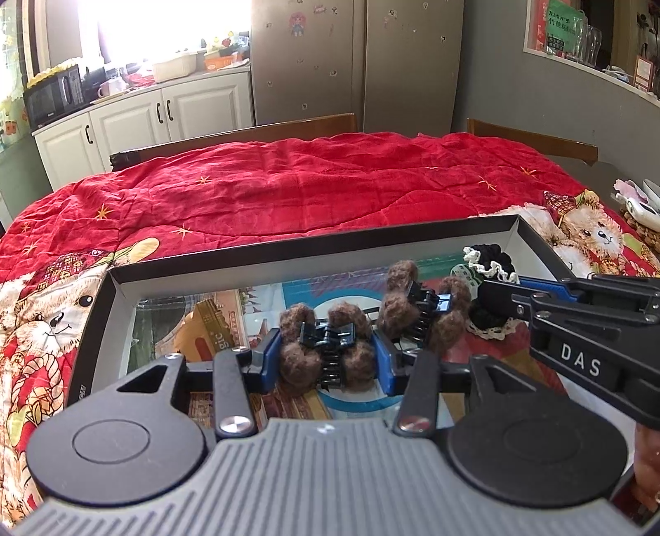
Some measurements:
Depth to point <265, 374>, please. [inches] 4.1 inches
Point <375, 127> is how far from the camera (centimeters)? 124.0 centimeters
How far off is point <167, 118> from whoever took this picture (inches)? 51.3 inches
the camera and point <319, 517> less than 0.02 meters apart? Nope
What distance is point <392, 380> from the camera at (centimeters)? 9.7 centimeters
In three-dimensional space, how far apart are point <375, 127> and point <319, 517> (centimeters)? 137.6 centimeters
